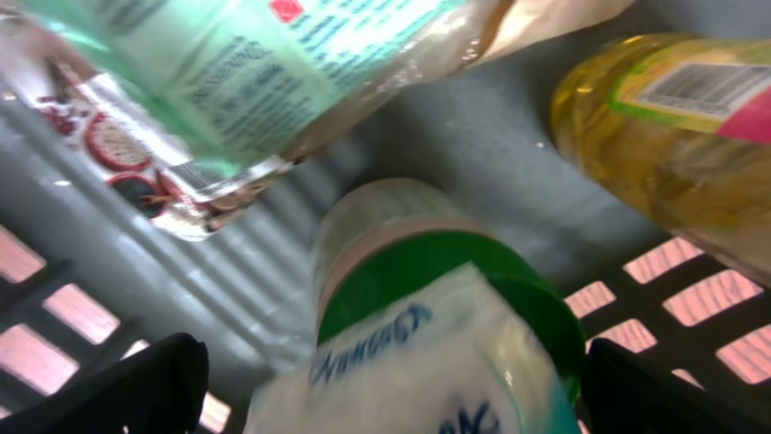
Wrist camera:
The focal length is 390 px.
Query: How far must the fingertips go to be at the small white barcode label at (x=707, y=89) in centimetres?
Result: 10.1
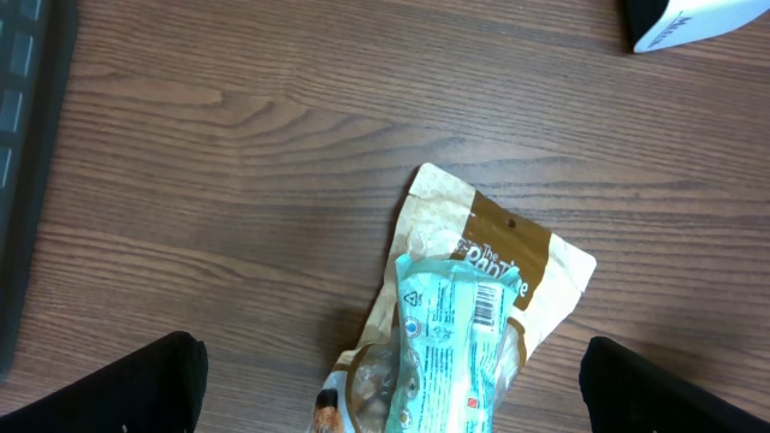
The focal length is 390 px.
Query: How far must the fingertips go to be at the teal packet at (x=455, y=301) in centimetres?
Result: 15.5
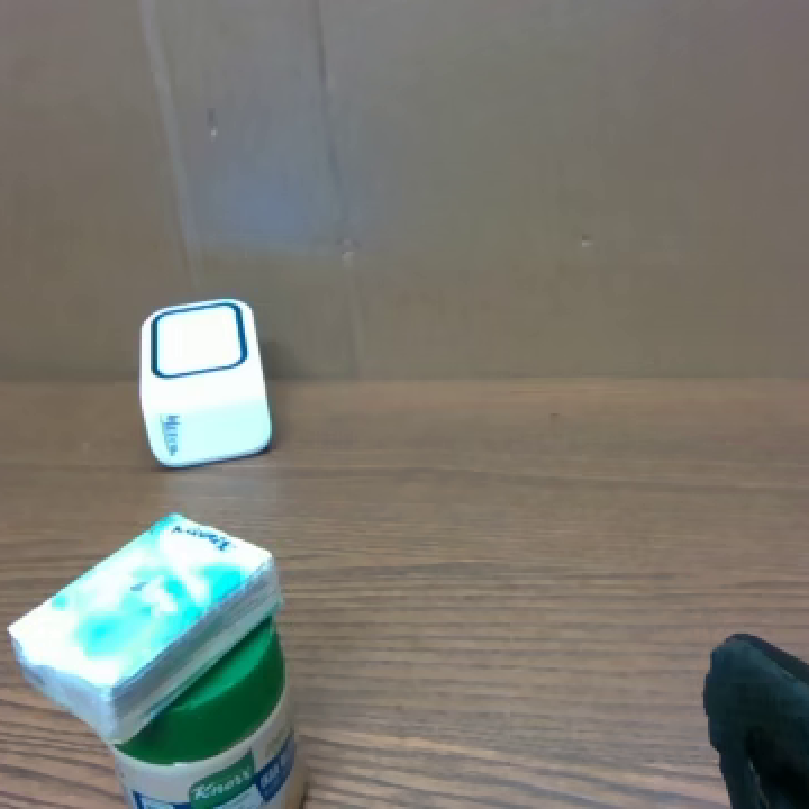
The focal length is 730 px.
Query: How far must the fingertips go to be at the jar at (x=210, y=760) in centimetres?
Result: 16.8
